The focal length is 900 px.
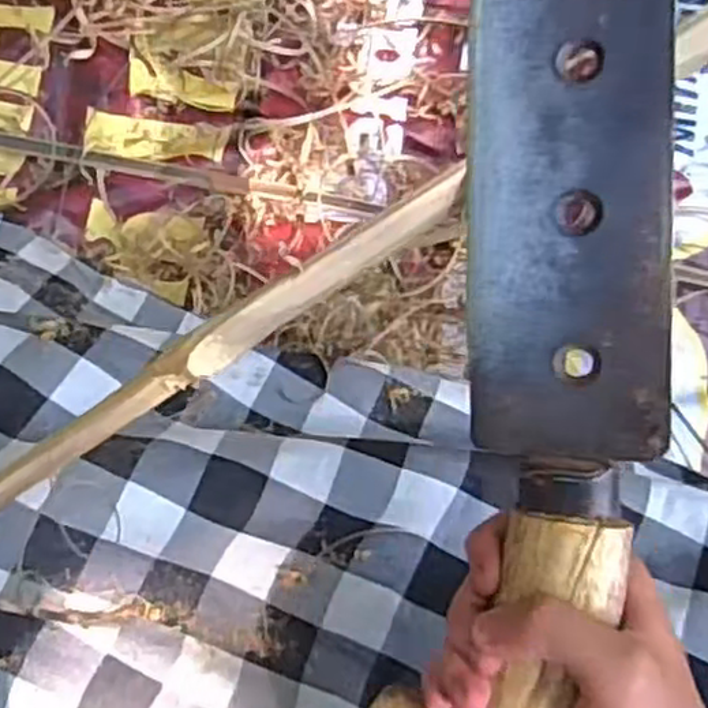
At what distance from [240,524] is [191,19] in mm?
372

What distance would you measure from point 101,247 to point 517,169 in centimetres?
36.9

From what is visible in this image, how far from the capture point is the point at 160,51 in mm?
610

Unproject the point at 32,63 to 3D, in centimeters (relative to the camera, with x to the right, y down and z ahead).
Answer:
(-22.4, -20.2, 60.0)

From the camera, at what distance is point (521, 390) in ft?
1.09

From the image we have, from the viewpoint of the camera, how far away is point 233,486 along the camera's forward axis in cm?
41.4

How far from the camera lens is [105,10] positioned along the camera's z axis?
1.997ft

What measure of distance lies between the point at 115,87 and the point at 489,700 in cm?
47.1

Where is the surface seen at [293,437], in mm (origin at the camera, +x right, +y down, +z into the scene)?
(-30, 40, 439)

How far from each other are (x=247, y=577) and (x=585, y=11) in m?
0.29

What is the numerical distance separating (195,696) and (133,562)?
2.53 inches

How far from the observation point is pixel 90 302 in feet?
1.83

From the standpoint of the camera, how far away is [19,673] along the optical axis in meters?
0.39

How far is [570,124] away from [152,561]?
0.26 metres

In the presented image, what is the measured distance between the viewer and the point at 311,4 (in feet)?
2.09

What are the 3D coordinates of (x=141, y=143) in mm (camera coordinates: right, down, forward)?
(-151, -149, 623)

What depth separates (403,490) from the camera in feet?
1.43

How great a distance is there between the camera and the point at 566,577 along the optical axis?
1.047 ft
